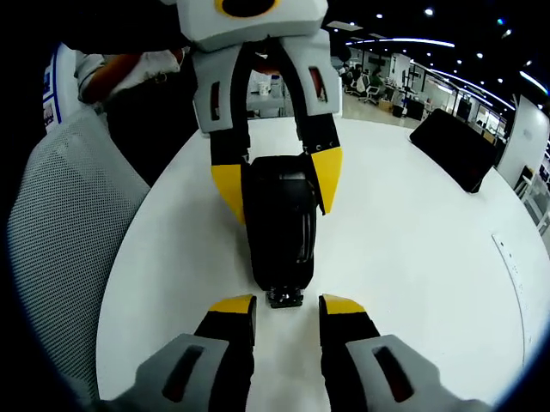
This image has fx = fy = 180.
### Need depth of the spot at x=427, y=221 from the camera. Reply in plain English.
In camera coordinates, the spot at x=427, y=221 has a depth of 18.4 cm.

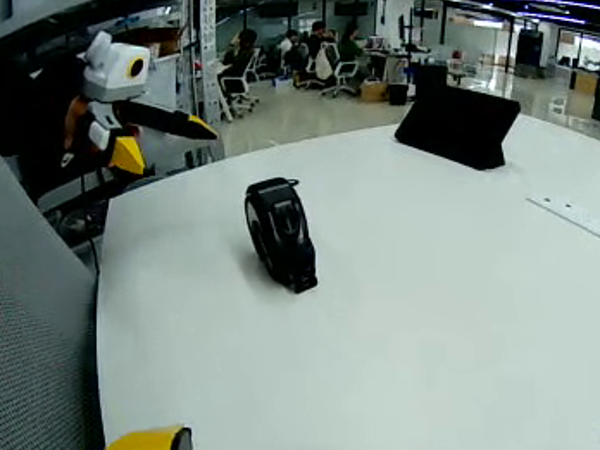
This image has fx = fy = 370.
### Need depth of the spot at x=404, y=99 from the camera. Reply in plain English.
In camera coordinates, the spot at x=404, y=99 has a depth of 442.5 cm.

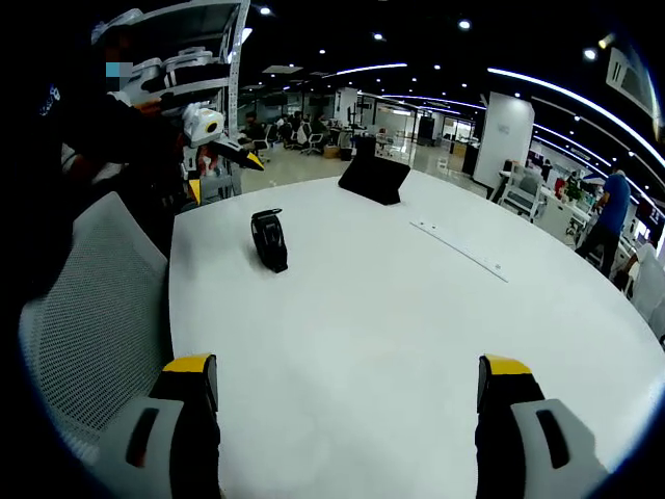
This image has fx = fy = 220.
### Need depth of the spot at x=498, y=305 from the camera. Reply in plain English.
In camera coordinates, the spot at x=498, y=305 has a depth of 33.0 cm.

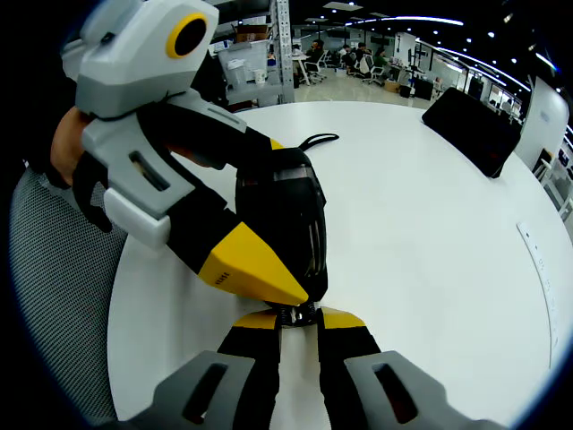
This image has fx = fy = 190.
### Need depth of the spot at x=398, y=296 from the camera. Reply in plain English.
In camera coordinates, the spot at x=398, y=296 has a depth of 12.3 cm.

